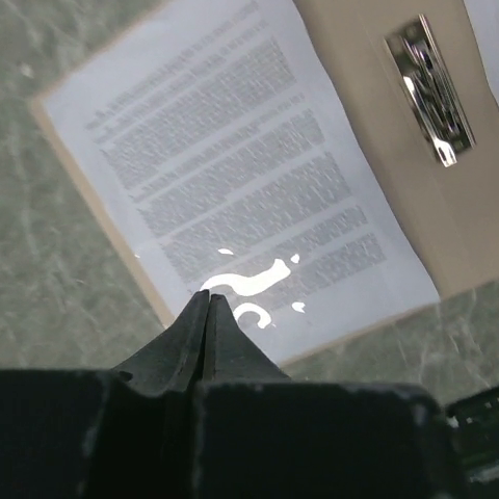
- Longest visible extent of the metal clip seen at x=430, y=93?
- 0.100 m
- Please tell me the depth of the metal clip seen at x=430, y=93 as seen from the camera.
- 0.289 m
